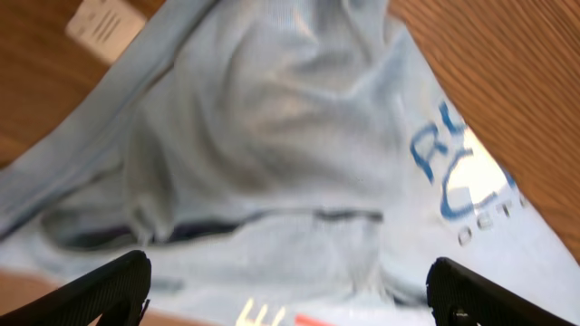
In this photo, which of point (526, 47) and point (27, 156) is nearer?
point (27, 156)

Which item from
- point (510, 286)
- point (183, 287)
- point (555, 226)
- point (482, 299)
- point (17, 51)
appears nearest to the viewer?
point (482, 299)

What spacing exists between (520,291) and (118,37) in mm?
386

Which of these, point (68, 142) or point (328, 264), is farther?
point (328, 264)

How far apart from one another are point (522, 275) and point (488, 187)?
128 mm

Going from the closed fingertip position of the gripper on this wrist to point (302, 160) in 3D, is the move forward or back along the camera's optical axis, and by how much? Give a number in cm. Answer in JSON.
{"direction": "forward", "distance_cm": 8.6}

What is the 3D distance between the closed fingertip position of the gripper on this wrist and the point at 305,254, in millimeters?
121

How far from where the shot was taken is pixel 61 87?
0.457ft

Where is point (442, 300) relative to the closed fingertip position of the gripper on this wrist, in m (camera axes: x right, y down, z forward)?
(0.046, 0.007, -0.008)

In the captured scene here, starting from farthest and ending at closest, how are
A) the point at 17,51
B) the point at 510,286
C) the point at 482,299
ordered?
the point at 510,286, the point at 17,51, the point at 482,299

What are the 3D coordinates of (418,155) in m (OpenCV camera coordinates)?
(0.085, -0.006, 0.195)

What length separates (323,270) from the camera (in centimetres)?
22.1

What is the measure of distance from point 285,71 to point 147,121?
78 millimetres

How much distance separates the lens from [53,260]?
6.81 inches

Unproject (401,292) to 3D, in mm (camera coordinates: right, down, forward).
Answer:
(91, 106, 239)

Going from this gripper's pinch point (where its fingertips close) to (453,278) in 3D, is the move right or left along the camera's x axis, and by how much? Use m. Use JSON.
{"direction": "right", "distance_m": 0.046}

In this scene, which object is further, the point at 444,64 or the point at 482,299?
the point at 444,64

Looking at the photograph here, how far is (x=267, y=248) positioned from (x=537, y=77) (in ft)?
0.693

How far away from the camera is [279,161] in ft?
0.587

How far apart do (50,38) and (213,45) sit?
7.1cm

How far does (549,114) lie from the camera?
0.204 meters

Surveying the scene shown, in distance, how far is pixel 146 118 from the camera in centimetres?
15.3

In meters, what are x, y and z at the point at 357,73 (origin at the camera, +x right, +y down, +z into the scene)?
(0.038, -0.051, 0.166)

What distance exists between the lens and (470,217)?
225 mm

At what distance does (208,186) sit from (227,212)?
21mm

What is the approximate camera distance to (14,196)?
155mm

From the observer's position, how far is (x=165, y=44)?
0.463 feet
